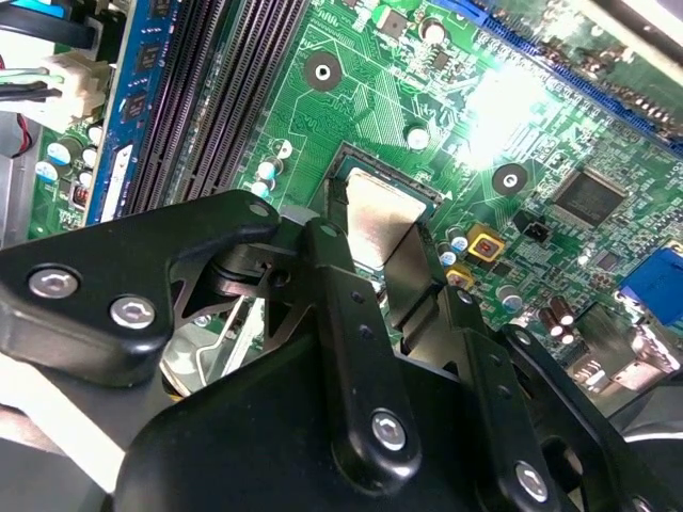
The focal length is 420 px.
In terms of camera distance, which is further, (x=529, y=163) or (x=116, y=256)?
(x=529, y=163)

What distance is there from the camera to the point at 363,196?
0.15m

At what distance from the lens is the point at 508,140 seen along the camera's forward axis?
14.4 cm

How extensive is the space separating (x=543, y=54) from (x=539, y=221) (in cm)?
5.9

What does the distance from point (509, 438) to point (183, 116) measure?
5.20 inches

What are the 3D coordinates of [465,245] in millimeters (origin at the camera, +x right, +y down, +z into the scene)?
(47, -3, 158)

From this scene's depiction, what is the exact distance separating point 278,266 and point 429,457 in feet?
0.19

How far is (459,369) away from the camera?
0.317 ft

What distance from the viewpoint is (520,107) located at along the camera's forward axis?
138 mm

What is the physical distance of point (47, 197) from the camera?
16.5 centimetres

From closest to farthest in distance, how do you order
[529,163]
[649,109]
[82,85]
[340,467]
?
1. [340,467]
2. [649,109]
3. [82,85]
4. [529,163]

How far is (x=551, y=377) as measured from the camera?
0.11m

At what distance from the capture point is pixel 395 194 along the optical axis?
152 millimetres

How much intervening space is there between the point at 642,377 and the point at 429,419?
0.12 metres

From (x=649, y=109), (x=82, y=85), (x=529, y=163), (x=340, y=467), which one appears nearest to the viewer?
(x=340, y=467)

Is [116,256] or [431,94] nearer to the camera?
[116,256]

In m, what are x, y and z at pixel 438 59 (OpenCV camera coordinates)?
(0.031, -0.061, 0.132)

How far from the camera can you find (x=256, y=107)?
0.450 feet

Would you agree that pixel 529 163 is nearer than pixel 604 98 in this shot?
No

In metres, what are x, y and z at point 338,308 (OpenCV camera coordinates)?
(0.000, 0.011, 0.084)

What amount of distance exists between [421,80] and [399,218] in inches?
1.88

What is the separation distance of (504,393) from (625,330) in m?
0.11

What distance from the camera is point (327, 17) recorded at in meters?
0.13
